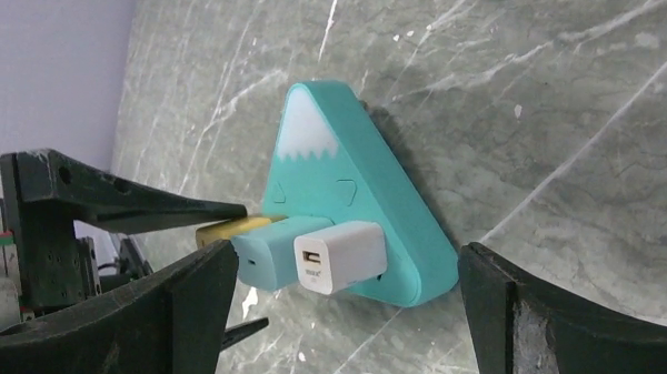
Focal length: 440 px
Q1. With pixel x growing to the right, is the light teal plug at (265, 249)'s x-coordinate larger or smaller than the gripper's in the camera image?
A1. Smaller.

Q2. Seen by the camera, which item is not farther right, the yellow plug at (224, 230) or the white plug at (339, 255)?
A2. The yellow plug.

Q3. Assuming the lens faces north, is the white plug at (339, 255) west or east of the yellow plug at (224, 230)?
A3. East.

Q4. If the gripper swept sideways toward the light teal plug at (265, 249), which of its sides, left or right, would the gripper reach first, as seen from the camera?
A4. Right.

